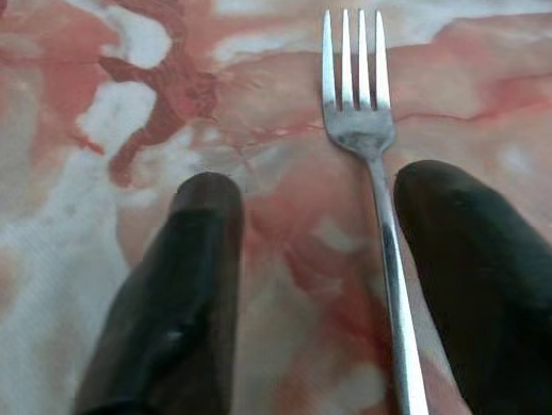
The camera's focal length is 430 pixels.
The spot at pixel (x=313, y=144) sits 14.6 cm from the camera.
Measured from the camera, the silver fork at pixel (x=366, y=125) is 14.8 cm away.
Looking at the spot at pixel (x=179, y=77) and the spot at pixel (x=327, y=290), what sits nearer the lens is the spot at pixel (x=327, y=290).
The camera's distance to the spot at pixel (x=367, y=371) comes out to 10.5 cm.
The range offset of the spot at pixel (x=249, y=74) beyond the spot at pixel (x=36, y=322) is 5.5 cm.
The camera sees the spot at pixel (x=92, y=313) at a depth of 11.1 cm.
